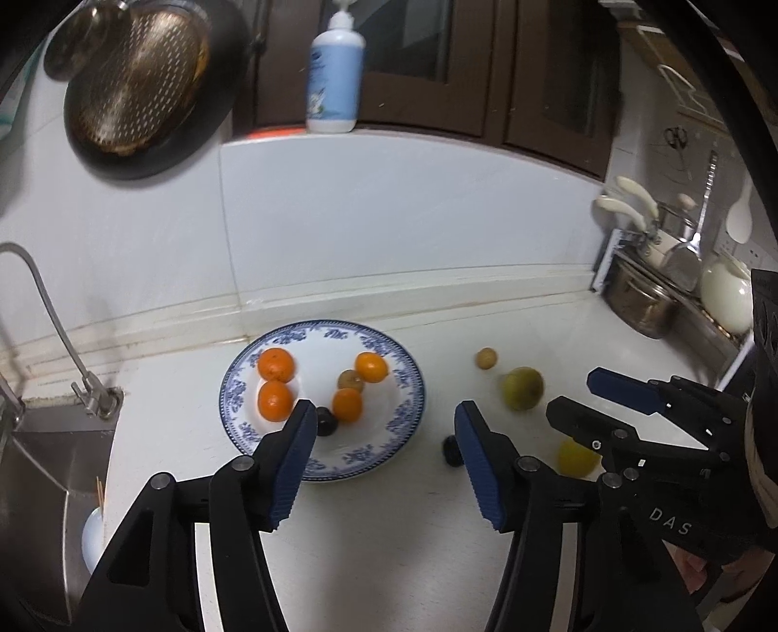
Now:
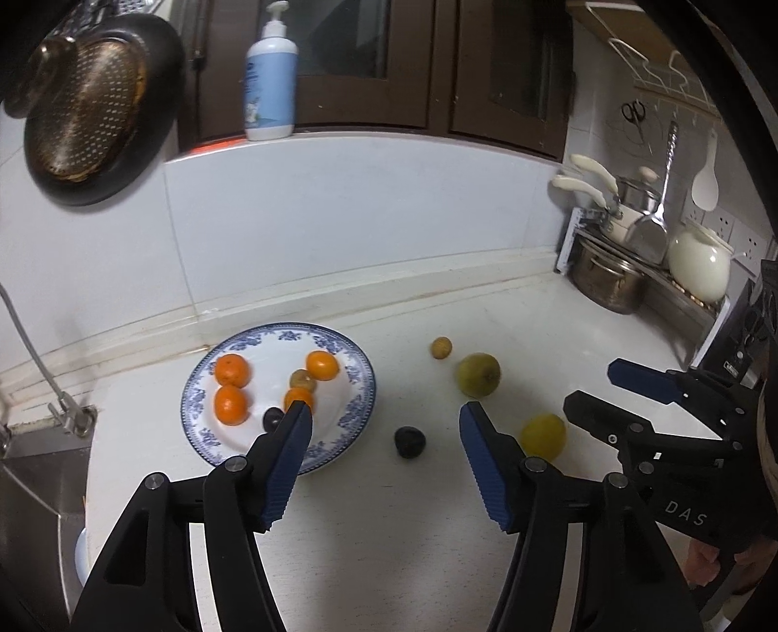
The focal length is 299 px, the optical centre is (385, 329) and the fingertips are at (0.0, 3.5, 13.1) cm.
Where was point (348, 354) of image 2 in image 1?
[396, 358]
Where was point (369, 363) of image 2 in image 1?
[418, 369]
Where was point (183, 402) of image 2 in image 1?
[222, 393]
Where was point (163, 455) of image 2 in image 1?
[192, 446]
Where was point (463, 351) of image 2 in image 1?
[508, 363]
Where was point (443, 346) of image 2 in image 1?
[489, 357]
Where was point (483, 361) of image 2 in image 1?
[529, 376]
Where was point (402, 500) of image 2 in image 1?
[447, 507]
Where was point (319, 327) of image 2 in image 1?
[366, 328]
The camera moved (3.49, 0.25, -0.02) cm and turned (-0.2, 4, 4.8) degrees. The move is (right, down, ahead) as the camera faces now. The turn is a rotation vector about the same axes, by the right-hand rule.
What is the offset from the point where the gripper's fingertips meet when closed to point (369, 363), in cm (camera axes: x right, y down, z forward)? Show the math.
Match in image 1: (418, 369)
Lens distortion: small
Without the rotation = (418, 369) rotated by (0.2, -4, -4.8) degrees = (400, 366)
Parallax in x = 400 - 369 = 31 px
Pixels from centre = 400 - 385 = 15 px
Depth = (focal length · move right - pixels from centre · move ahead) / parallax = (299 · 3.49 - 15 · (-0.02)) / 31 = (1043.51 - (-0.3)) / 31 = 1043.81 / 31 = 33.7 cm
Right of the camera = (x - centre x) · depth / focal length = (369 - 385) · 33.7 / 299 = -1.8 cm
Down from the camera = (y - centre y) · depth / focal length = (363 - 329) · 33.7 / 299 = 3.8 cm
From the fingertips = (right, down, depth) - fingertips = (-1.8, 3.8, 33.7) - (0.0, 3.5, 13.1) = (-1.8, 0.3, 20.6) cm
If I closed now, would that point be between the fingertips? no
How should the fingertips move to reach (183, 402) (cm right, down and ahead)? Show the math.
Match in image 1: (222, 393)
Lens distortion: too large to triangulate
Depth ≈ 26.2 cm
Right of the camera ≈ -21.8 cm
Down from the camera ≈ 7.9 cm
From the fingertips = (right, down, depth) - fingertips = (-21.8, 7.9, 26.2) - (0.0, 3.5, 13.1) = (-21.8, 4.4, 13.1) cm
If I closed now, would that point be between the fingertips? no
